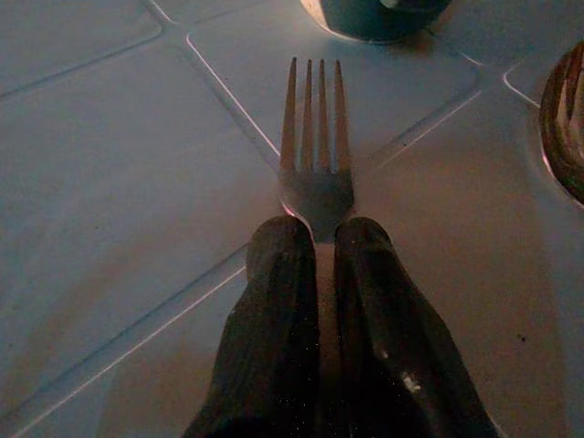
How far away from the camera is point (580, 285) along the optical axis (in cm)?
11.2

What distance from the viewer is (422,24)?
0.490 ft

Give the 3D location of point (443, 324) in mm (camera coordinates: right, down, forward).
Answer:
(27, 20, 66)

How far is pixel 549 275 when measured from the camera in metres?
0.113

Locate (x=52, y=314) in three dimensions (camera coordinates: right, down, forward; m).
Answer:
(-0.063, 0.026, 0.096)

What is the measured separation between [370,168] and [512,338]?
0.212 ft

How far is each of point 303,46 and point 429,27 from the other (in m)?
0.062

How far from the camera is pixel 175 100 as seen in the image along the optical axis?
137 millimetres

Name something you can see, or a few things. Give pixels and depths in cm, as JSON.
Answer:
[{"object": "silver metal fork", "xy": [316, 136], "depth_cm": 12.9}]

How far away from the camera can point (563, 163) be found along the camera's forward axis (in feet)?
0.421

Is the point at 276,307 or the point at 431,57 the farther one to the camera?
the point at 431,57

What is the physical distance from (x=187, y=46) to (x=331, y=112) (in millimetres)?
69

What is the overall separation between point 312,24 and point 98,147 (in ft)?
0.343

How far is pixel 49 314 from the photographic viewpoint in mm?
96

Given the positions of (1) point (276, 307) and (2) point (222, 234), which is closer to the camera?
(1) point (276, 307)

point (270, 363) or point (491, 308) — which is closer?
point (270, 363)

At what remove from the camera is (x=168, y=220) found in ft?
0.367

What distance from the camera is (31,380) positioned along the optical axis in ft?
0.289
